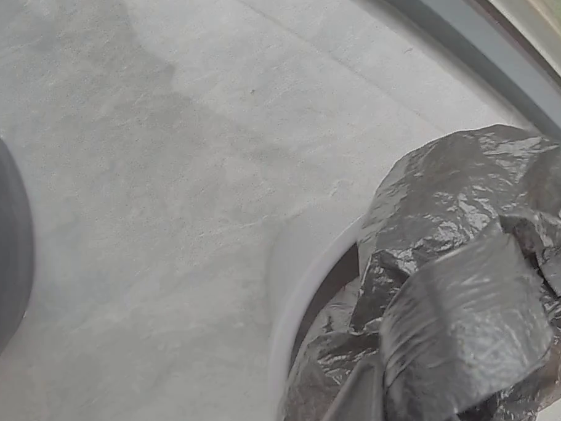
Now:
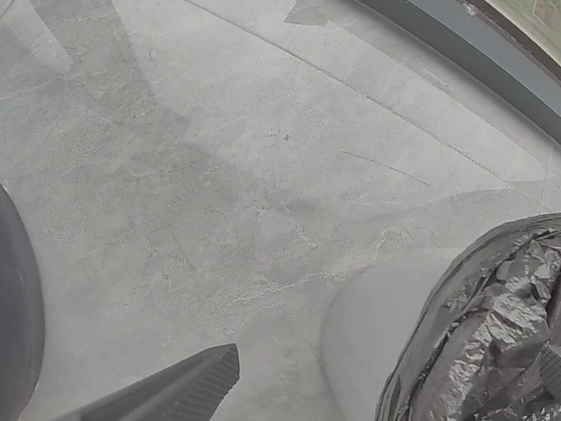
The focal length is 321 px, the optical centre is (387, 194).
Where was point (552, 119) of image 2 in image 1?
[514, 90]
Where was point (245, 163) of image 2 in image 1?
[214, 114]
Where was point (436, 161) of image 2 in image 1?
[393, 120]
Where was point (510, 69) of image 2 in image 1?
[474, 38]
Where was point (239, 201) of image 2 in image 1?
[207, 147]
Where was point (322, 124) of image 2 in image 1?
[286, 80]
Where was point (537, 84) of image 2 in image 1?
[501, 55]
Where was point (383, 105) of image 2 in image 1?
[346, 66]
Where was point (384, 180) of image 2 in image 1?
[341, 135]
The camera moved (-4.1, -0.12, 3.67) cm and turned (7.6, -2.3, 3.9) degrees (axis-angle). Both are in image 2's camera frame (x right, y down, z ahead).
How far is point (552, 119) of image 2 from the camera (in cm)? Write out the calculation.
Same point in image 1: (514, 90)
Lens distortion: too large to triangulate
Depth by eye ≈ 45.8 cm
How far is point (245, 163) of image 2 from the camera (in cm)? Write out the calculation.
Same point in image 1: (214, 114)
Lens distortion: too large to triangulate
Depth by eye ≈ 30.8 cm
